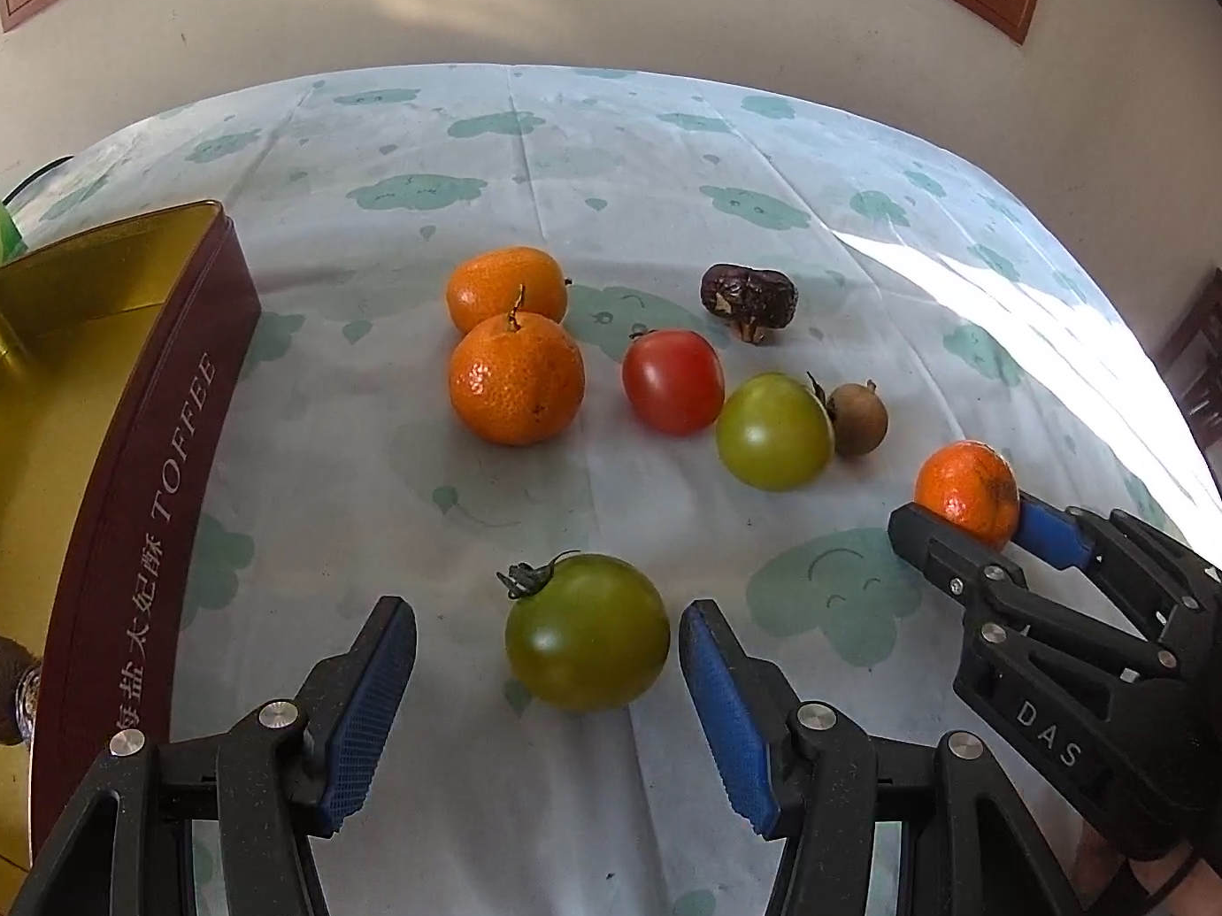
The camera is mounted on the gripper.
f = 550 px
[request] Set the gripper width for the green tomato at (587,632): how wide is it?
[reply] 3.6cm.
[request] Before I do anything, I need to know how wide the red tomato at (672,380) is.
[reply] 3.2cm.
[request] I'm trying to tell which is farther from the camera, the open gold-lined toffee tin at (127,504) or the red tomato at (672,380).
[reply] The red tomato.
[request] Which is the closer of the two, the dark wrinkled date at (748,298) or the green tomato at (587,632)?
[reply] The green tomato.
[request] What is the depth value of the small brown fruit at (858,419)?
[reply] 16.1cm.
